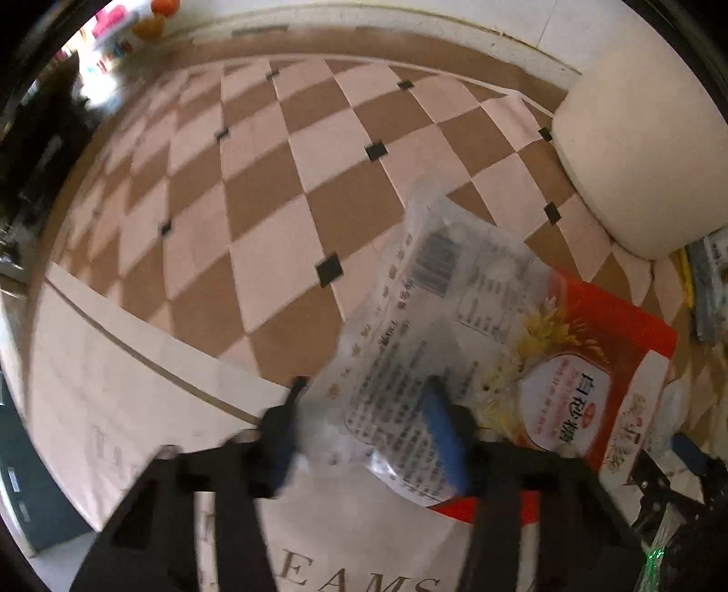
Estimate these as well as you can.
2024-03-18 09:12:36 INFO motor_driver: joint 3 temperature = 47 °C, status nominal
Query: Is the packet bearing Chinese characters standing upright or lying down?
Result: Lying down
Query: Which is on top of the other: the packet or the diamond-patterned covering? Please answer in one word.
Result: Packet
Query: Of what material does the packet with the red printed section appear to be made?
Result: The packet appears to be made of thin, partly transparent plastic.
Query: Please tell me the depth of the spot at (487, 284) as seen from the camera. (in inches) Round it. Number only.
Result: 5
Query: What's the range from the camera to the checkered tablecloth at (272, 205) in inches? Round it. Number only.
Result: 6
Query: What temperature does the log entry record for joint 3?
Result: 47 °C
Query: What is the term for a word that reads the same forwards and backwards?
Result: Such a word is called a palindrome.
